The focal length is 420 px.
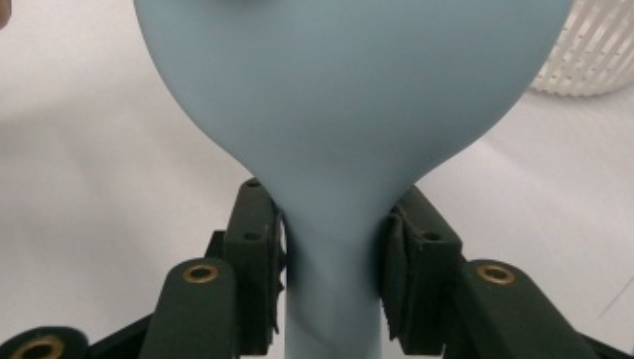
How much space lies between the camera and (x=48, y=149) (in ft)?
0.753

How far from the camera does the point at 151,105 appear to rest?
0.820 ft

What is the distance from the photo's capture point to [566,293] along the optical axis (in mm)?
176

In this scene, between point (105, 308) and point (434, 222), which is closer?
point (434, 222)

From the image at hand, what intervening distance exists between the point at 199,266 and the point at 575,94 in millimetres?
247

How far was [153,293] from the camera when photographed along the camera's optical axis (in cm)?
17.7

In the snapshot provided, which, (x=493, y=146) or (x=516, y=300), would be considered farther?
(x=493, y=146)

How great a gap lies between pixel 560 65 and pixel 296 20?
206 mm

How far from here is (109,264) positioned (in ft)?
0.609

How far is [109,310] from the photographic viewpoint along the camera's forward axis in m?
0.172

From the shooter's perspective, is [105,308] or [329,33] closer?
[329,33]

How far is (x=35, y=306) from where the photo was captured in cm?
17.3

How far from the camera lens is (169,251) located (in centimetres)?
19.0

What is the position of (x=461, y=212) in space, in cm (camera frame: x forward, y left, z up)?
(20.1, -6.8, -1.6)

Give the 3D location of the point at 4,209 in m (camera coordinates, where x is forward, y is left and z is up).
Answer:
(0.205, 0.163, -0.015)

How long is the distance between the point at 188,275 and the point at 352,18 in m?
0.049

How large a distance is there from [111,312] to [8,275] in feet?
0.189

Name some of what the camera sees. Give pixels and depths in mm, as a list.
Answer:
- white basket [627,35]: 213 mm
